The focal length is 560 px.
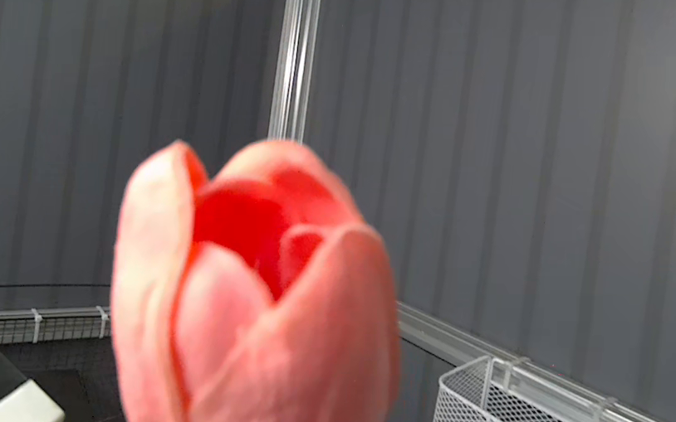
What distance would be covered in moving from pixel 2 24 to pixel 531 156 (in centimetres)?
63.1

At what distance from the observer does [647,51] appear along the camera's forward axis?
0.53 meters

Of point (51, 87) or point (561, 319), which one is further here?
point (51, 87)

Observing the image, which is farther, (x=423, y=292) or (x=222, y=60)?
(x=222, y=60)

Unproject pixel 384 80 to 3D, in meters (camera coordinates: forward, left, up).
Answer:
(0.776, -0.058, 0.171)

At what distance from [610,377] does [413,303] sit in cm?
22.9

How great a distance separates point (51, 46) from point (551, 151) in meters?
0.60

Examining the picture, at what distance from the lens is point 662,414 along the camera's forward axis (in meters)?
0.53

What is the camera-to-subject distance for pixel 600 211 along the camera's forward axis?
566mm

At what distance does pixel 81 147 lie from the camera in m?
0.71

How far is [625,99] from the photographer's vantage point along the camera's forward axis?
54.8 cm

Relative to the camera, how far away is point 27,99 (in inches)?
25.77

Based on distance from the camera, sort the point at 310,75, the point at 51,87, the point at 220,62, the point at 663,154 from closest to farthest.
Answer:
the point at 663,154, the point at 51,87, the point at 220,62, the point at 310,75

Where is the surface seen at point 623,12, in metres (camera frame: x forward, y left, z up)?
(0.549, -0.262, 0.176)

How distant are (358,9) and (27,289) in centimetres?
59.0

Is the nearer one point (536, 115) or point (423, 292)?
point (536, 115)

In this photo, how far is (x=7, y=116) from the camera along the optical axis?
64.2 centimetres

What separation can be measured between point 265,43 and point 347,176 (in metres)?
0.25

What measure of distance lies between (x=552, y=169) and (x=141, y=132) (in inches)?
20.70

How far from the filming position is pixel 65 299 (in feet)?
2.40

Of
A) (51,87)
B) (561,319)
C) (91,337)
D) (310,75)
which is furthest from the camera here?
(310,75)

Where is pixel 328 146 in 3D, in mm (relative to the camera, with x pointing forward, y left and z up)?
(859, 21, 96)

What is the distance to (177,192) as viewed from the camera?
0.238 ft
